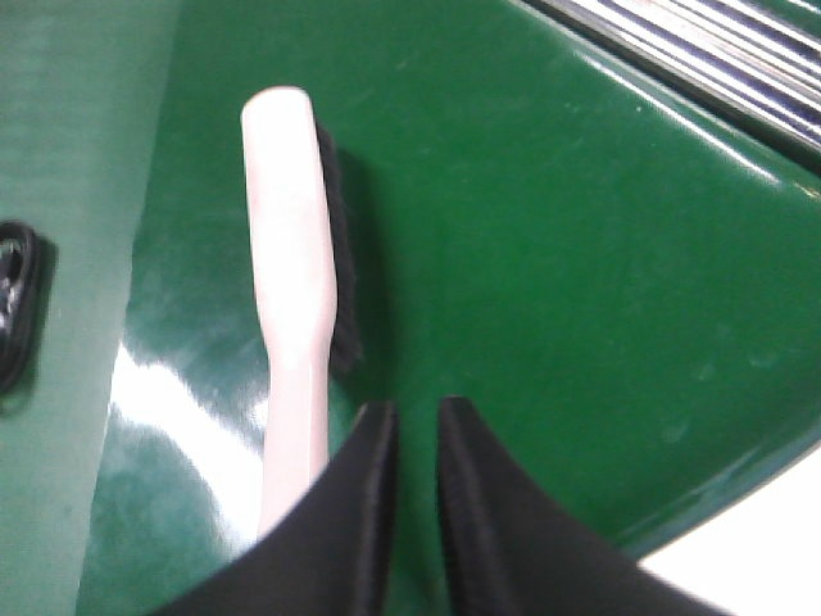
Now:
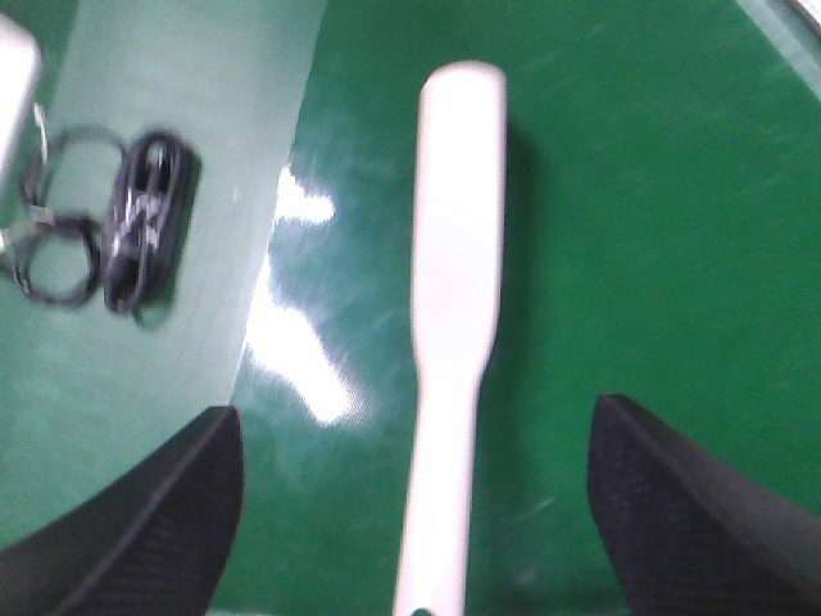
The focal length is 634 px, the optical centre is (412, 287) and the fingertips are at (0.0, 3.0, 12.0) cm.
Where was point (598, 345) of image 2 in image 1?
[460, 314]
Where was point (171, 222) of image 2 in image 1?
[26, 306]
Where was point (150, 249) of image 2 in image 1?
[3, 331]
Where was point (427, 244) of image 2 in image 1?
[259, 237]
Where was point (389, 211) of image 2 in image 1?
[240, 249]
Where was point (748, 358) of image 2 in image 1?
[598, 291]
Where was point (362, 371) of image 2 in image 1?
[234, 402]
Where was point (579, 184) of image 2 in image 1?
[412, 184]
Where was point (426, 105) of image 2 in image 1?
[246, 126]
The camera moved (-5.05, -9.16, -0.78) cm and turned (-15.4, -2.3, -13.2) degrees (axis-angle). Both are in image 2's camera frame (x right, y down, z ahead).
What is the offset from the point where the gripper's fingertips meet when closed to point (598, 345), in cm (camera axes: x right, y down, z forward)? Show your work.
In image 1: (460, 314)
Lens distortion: small
Without the rotation = (460, 314) rotated by (15.4, 2.3, 13.2) degrees = (499, 156)
Disparity in y = 156 - 345 = -189 px
Pixels from centre = 156 - 287 = -131 px
Depth = (focal length * move down - pixels from centre * move ahead) / disparity = (634 * (-9.16) - (-131) * (-0.78)) / (-189) = (-5807.44 - 102.18) / (-189) = -5909.62 / (-189) = 31.3 cm
Right of the camera = (x - centre x) * depth / focal length = (598 - 412) * 31.3 / 634 = 9.2 cm
Down from the camera = (y - centre y) * depth / focal length = (345 - 287) * 31.3 / 634 = 2.9 cm
From the fingertips = (right, down, depth) - fingertips = (9.2, 2.9, 31.3) - (0.0, 3.0, 12.0) = (9.2, -0.1, 19.3) cm
Would closing now pinch that exact spot? no
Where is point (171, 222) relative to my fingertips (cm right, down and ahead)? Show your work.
In image 1: (26, 306)
Lens distortion: small
Without the rotation = (26, 306) rotated by (15.4, 2.3, 13.2) degrees = (69, 46)
Disparity in y = 46 - 222 = -176 px
Pixels from centre = 46 - 287 = -241 px
Depth = (focal length * move down - pixels from centre * move ahead) / disparity = (634 * (-9.16) - (-241) * (-0.78)) / (-176) = (-5807.44 - 187.98) / (-176) = -5995.42 / (-176) = 34.1 cm
Right of the camera = (x - centre x) * depth / focal length = (171 - 412) * 34.1 / 634 = -13.0 cm
Down from the camera = (y - centre y) * depth / focal length = (222 - 287) * 34.1 / 634 = -3.5 cm
From the fingertips = (right, down, depth) - fingertips = (-13.0, -3.5, 34.1) - (0.0, 3.0, 12.0) = (-13.0, -6.5, 22.1) cm
Would closing now pinch that exact spot? no
